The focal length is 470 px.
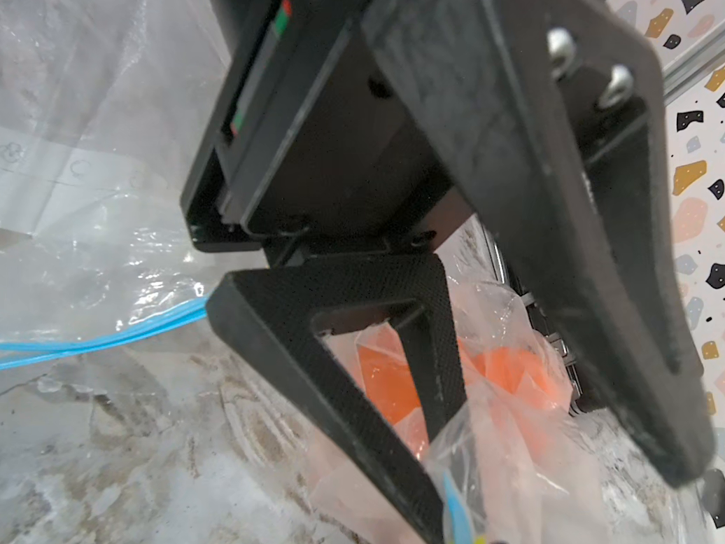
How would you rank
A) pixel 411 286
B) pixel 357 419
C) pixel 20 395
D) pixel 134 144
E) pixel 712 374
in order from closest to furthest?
1. pixel 357 419
2. pixel 411 286
3. pixel 20 395
4. pixel 134 144
5. pixel 712 374

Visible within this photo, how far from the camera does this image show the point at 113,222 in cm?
28.6

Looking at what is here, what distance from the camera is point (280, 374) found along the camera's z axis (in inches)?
4.54

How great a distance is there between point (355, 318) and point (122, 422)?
0.556 feet

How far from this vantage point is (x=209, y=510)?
24.9 centimetres

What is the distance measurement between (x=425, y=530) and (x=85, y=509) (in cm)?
18.7

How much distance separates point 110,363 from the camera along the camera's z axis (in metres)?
0.259

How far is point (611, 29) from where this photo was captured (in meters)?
0.077

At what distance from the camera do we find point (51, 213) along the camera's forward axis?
0.902 ft

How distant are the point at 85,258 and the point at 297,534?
170 mm

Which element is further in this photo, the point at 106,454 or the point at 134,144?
the point at 134,144

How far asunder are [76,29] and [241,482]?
260mm

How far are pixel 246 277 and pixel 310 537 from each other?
0.648ft

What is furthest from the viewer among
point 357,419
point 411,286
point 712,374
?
point 712,374

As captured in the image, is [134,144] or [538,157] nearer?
[538,157]

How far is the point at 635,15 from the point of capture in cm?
58.4

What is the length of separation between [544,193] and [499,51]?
18mm

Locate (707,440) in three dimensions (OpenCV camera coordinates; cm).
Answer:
(6.0, 2.7, 7.0)

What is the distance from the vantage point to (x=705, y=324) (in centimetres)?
51.6

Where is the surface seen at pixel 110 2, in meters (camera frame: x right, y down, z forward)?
(-0.148, -0.153, 0.341)

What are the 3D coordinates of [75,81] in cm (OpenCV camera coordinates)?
(-15.2, -9.7, 31.0)

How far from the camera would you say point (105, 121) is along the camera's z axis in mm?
308

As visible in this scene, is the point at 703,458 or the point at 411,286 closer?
the point at 703,458
